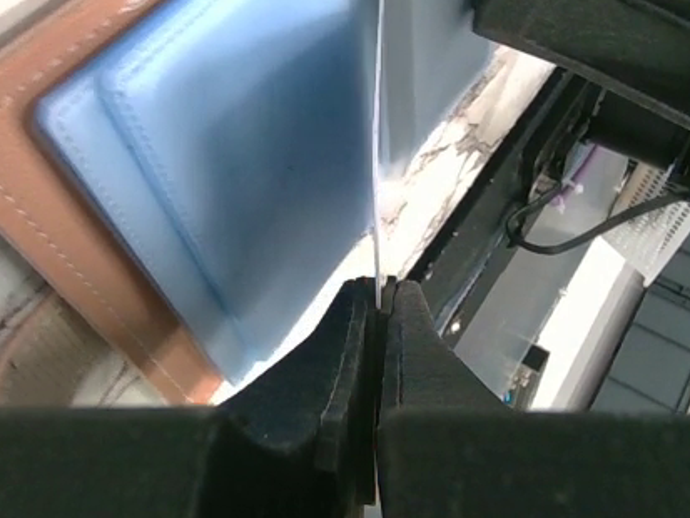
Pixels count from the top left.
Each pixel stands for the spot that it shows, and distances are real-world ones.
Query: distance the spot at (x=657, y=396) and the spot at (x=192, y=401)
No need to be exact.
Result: 2.50 metres
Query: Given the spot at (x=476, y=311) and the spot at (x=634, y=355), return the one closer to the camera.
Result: the spot at (x=476, y=311)
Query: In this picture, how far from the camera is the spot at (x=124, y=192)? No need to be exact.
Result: 0.10 metres
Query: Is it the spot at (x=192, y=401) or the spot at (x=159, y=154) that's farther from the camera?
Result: the spot at (x=192, y=401)
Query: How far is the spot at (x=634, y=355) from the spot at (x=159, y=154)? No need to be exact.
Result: 2.54 metres
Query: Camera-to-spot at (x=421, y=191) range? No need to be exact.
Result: 0.24 metres
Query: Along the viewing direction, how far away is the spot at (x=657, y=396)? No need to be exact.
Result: 2.32 metres
